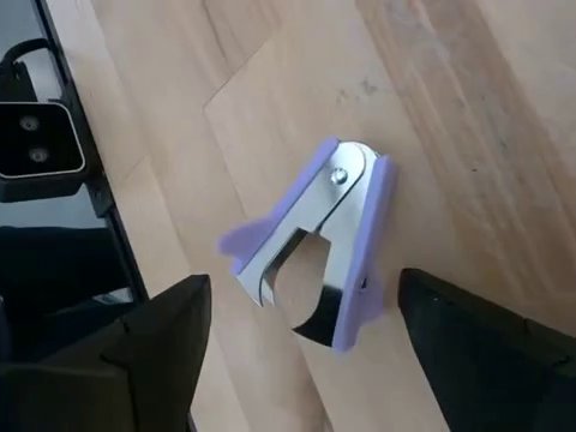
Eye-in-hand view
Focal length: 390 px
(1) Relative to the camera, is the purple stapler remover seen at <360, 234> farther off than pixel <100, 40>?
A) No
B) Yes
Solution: A)
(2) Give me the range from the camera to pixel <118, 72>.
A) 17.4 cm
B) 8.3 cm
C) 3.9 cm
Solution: A)
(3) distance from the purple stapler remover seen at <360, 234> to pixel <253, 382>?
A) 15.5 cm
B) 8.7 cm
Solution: B)
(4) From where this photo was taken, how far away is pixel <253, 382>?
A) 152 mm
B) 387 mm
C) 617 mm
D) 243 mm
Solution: A)
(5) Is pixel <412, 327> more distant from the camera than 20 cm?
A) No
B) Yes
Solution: A)
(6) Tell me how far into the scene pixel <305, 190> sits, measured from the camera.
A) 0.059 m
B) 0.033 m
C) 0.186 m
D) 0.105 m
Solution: D)
